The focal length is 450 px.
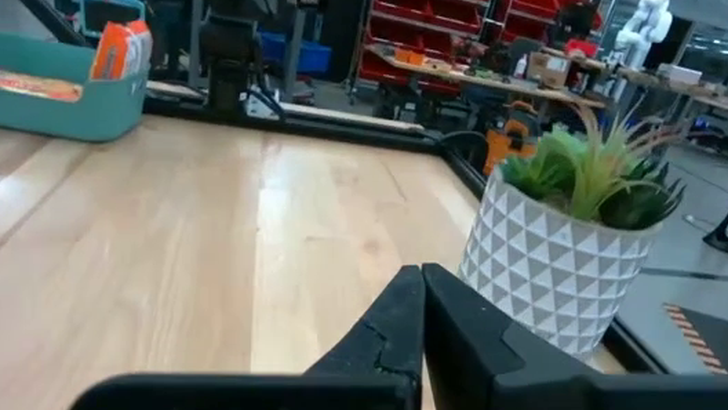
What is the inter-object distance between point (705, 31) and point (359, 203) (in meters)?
5.32

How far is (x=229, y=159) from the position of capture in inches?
22.52

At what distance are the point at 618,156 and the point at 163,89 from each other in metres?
0.67

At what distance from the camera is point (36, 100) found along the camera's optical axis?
0.49 metres

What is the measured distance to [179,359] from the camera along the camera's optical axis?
0.28m

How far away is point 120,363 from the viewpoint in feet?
0.88

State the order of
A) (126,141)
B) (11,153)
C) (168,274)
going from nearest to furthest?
(168,274) → (11,153) → (126,141)

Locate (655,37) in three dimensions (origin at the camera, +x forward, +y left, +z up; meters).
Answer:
(2.884, -1.934, 1.107)

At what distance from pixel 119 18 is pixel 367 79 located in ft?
7.45

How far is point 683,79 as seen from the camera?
3.14 metres

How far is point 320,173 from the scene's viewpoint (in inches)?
23.49

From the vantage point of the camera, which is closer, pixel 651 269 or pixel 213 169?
pixel 213 169

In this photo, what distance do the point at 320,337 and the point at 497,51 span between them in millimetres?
3474

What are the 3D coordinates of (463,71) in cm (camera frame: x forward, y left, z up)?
(316.1, -71.5, 95.4)

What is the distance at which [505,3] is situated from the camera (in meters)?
4.13

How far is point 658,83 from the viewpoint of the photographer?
3048 millimetres

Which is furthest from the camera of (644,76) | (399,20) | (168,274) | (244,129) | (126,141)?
(399,20)

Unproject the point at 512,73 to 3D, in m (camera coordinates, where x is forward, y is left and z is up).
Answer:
(3.431, -1.153, 1.018)

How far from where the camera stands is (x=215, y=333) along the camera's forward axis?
1.006 ft

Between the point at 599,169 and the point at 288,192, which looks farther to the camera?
the point at 288,192

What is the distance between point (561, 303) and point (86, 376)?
30.5cm

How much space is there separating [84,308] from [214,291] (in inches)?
3.32

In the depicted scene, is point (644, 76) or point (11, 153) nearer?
point (11, 153)
